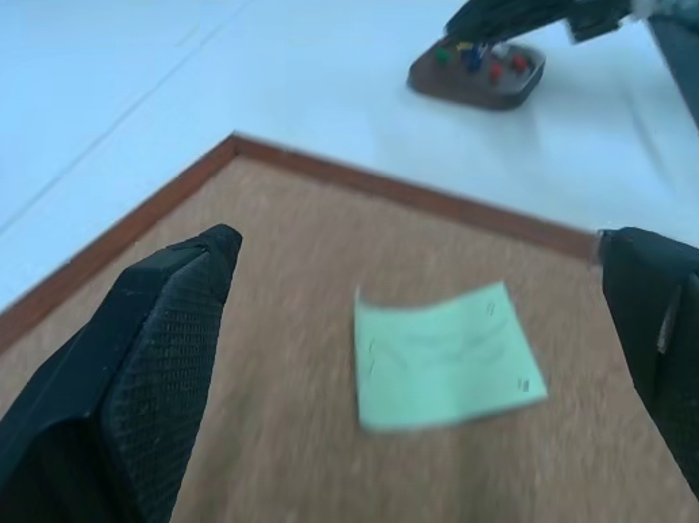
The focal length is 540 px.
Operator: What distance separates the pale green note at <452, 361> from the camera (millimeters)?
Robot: That's 200 millimetres.
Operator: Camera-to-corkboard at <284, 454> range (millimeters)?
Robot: It's roughly 175 millimetres from the lens.
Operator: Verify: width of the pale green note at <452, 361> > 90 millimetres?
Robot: No
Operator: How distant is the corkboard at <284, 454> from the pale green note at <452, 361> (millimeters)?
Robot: It comes to 68 millimetres.
